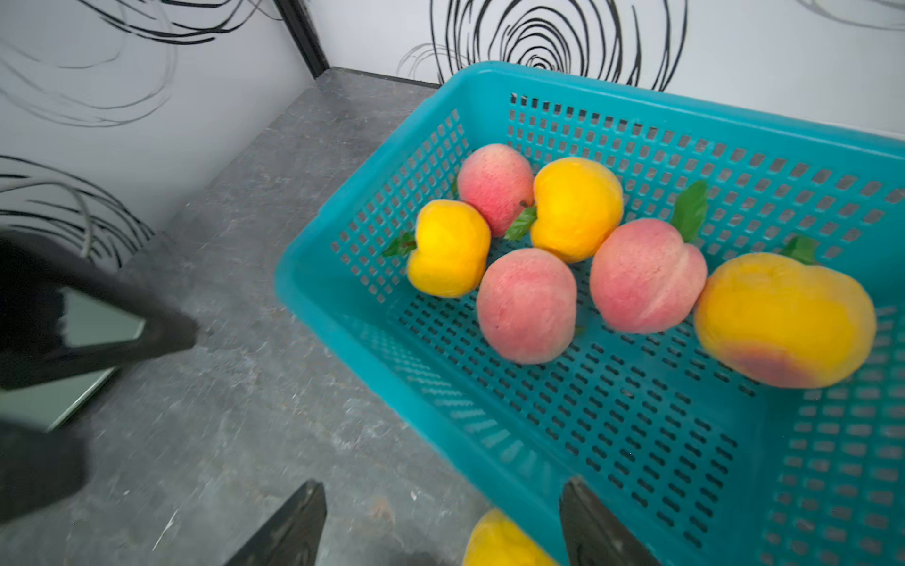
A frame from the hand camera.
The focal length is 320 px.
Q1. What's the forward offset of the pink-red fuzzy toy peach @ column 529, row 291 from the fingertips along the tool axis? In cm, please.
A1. 12.7

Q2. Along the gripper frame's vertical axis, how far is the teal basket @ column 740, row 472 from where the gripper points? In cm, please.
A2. 10.1 down

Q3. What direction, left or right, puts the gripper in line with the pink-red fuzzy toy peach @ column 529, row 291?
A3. right

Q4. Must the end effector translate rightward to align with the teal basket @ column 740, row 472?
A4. yes

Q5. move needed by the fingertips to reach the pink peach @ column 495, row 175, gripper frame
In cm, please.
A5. 3.6 to the right, 4.4 up, 21.1 forward

